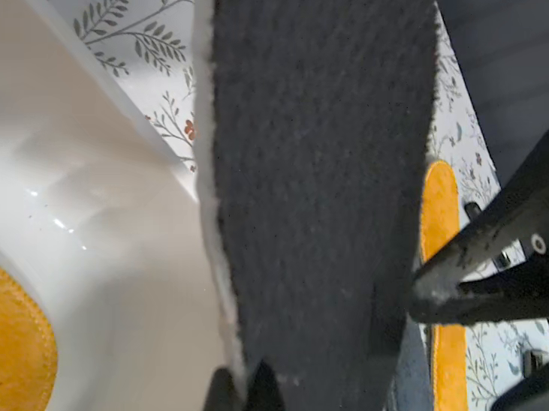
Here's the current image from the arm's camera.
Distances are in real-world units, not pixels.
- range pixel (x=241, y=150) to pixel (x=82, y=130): 5.6 inches
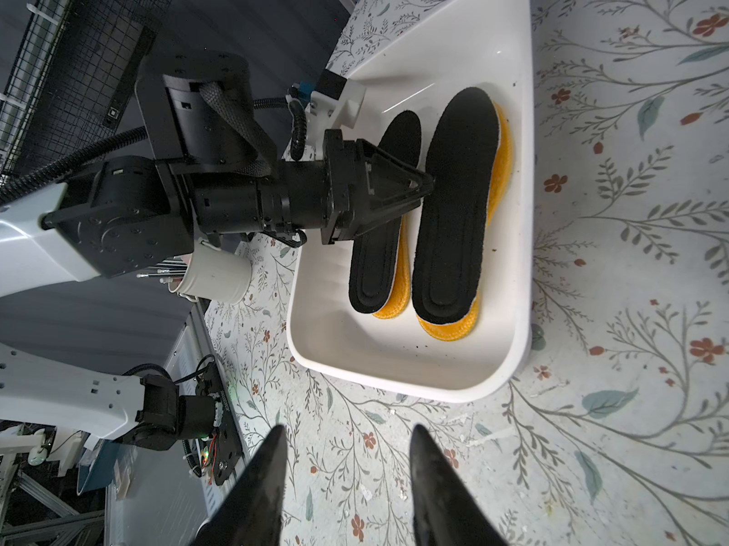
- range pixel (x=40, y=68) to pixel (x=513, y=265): 26.2 inches
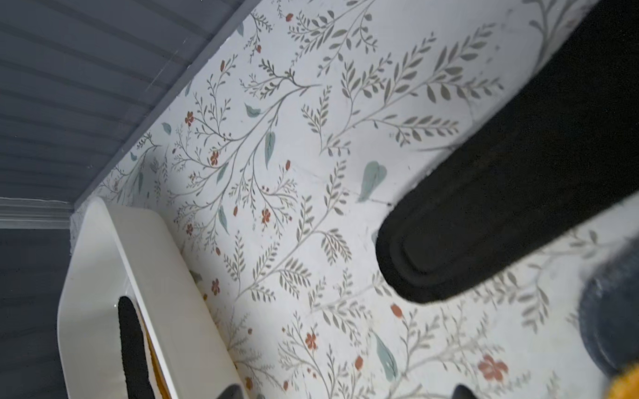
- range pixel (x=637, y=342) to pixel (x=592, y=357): 0.7 inches
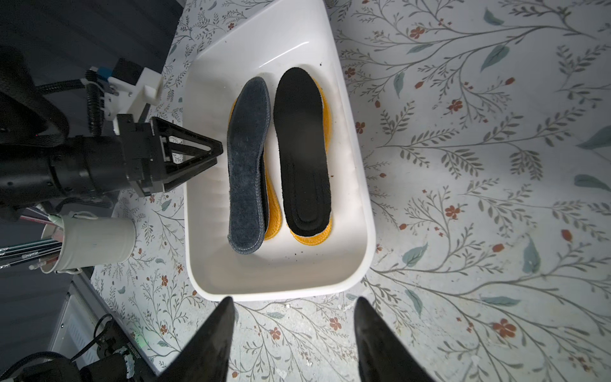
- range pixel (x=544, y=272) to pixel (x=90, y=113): 18.4 inches
